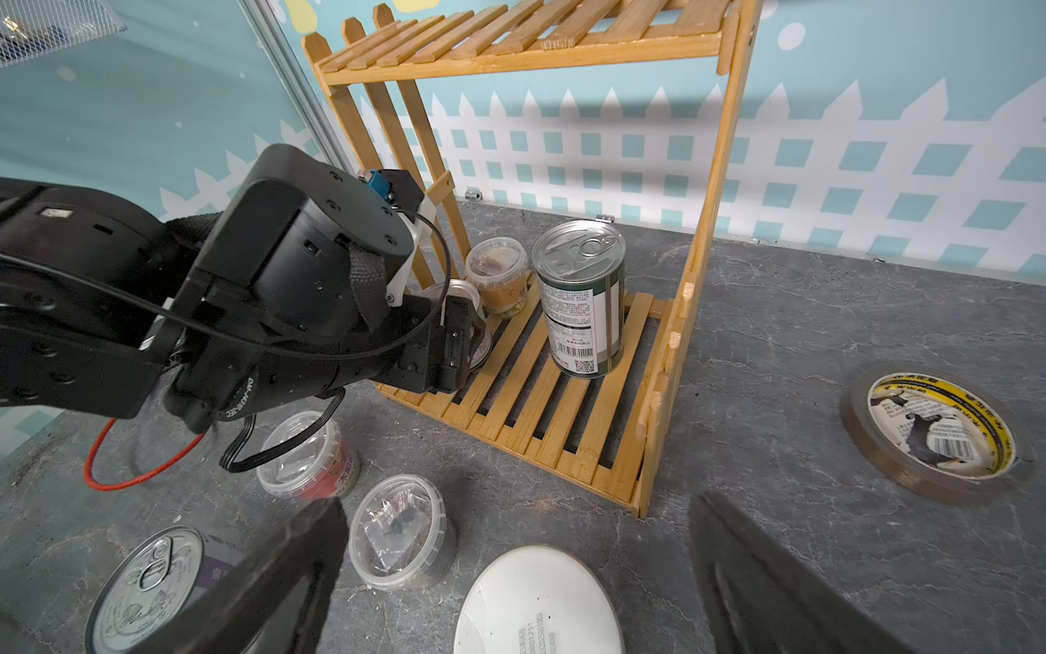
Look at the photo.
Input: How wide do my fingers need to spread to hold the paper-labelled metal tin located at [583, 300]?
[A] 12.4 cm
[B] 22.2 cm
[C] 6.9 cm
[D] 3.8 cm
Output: [C]
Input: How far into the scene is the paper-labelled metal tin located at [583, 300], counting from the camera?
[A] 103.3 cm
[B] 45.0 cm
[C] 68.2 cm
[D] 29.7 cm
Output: [D]
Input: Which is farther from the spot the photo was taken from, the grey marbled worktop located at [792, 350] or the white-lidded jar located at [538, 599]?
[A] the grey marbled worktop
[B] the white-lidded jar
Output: [A]
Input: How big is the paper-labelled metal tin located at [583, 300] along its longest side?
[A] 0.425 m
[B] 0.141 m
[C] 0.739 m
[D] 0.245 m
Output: [B]
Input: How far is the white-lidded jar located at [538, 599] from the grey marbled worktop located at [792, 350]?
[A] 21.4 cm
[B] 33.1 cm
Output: [B]
